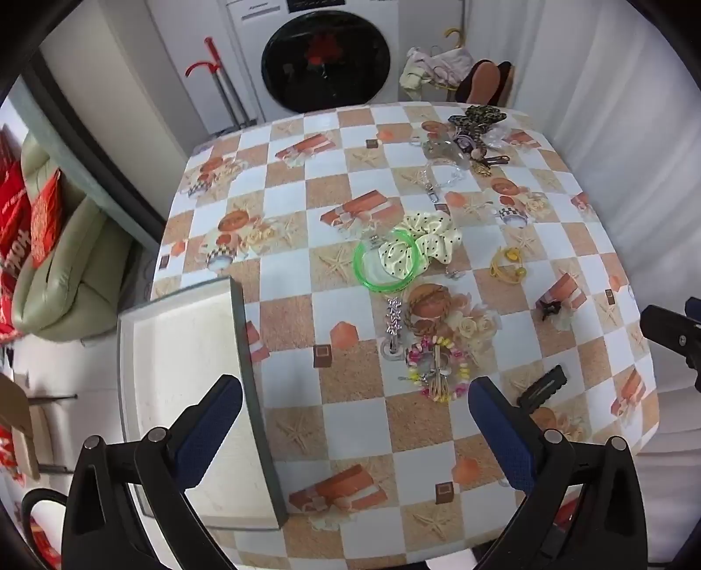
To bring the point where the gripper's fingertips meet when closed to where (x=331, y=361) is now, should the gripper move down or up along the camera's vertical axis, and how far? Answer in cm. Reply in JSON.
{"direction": "down", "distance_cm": 3.3}

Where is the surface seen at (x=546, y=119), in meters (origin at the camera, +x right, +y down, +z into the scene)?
(0.598, -0.556, 0.531)

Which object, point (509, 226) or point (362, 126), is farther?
point (362, 126)

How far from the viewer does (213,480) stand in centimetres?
24.0

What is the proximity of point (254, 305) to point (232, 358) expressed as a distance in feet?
0.24

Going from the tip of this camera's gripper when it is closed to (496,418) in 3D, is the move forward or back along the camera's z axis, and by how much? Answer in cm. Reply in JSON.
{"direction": "back", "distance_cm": 5.0}

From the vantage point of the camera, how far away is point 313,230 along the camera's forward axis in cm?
35.8

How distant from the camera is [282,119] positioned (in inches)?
18.13

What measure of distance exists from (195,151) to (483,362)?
0.68 meters

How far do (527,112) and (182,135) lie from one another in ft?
3.86

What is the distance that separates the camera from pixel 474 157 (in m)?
0.38

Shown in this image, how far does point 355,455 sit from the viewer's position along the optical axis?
0.833 ft

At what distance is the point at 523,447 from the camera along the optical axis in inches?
2.37

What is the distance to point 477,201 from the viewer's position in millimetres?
359

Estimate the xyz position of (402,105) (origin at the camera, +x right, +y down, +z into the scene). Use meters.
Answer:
(0.103, -0.404, 0.452)

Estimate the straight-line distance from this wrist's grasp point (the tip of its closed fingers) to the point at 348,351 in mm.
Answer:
167

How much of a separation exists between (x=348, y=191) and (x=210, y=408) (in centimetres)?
36.0

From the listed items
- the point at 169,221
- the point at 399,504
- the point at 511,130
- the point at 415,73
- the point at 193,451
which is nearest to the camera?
the point at 193,451

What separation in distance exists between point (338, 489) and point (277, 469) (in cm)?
7.1

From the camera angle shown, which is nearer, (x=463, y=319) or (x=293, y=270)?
(x=463, y=319)

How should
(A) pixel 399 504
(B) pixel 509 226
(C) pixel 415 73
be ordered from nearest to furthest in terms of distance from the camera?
(A) pixel 399 504, (B) pixel 509 226, (C) pixel 415 73

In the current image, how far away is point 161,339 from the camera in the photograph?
1.018 feet

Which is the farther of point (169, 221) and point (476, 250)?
point (169, 221)

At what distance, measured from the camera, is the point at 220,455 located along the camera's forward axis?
25.3 cm

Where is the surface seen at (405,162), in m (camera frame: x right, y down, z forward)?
(0.085, -0.224, 0.395)

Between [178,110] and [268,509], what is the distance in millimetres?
1154

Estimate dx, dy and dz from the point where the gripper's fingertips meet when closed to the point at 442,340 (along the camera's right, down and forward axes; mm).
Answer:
(97, 9, 152)
